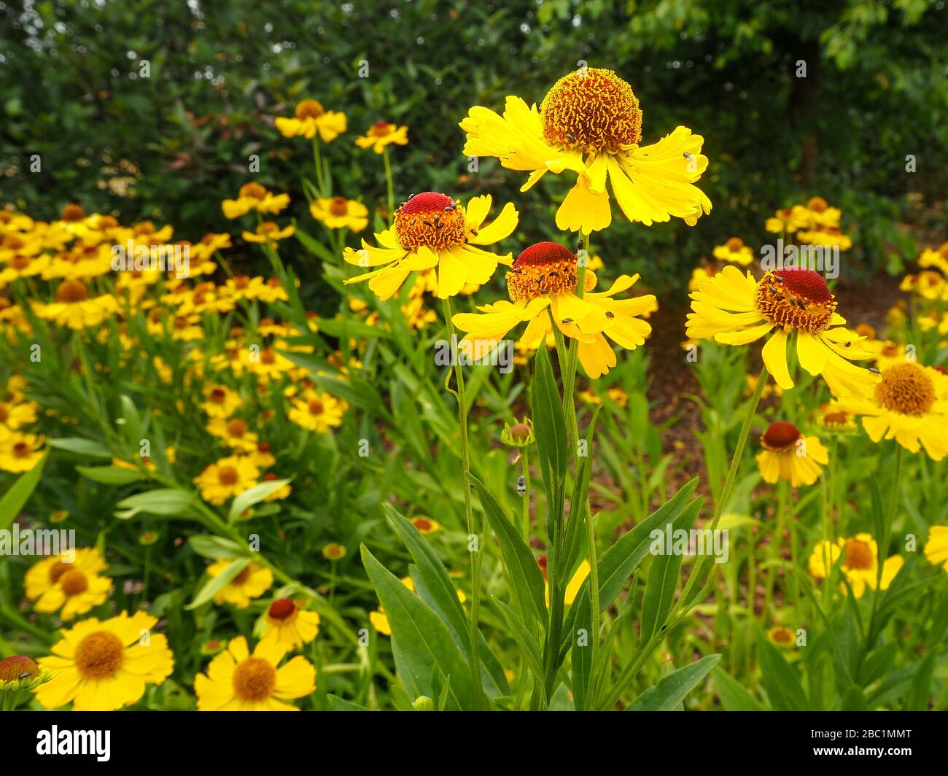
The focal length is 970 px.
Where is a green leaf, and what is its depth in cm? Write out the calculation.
Position in the image: (420, 639)
Endpoints: (363, 545), (465, 707)
Apparent size = √((465 − 363)² + (707 − 545)²) = 191 px
Physical size ≈ 4.6 cm
Depth = focal length × physical size ÷ apparent size = 970 × 4.6 ÷ 191 = 23.4 cm
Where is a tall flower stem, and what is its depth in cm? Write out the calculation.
Position in the image: (468, 516)
Endpoints: (448, 297), (480, 701)
Apparent size = √((480 − 448)² + (701 − 297)²) = 405 px
Physical size ≈ 8.4 cm
Depth = focal length × physical size ÷ apparent size = 970 × 8.4 ÷ 405 = 20.1 cm
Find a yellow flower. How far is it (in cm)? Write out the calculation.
Position in the image: (596, 153)
Endpoints: (470, 109), (709, 200)
Apparent size = √((709 − 470)² + (200 − 109)²) = 256 px
Physical size ≈ 5.1 cm
Depth = focal length × physical size ÷ apparent size = 970 × 5.1 ÷ 256 = 19.3 cm
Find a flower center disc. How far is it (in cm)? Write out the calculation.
Position in the image: (591, 112)
Endpoints: (539, 109), (641, 116)
Apparent size = √((641 − 539)² + (116 − 109)²) = 102 px
Physical size ≈ 2.1 cm
Depth = focal length × physical size ÷ apparent size = 970 × 2.1 ÷ 102 = 20.0 cm
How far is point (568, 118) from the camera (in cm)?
19.6
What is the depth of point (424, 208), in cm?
21.2
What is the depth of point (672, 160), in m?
0.193
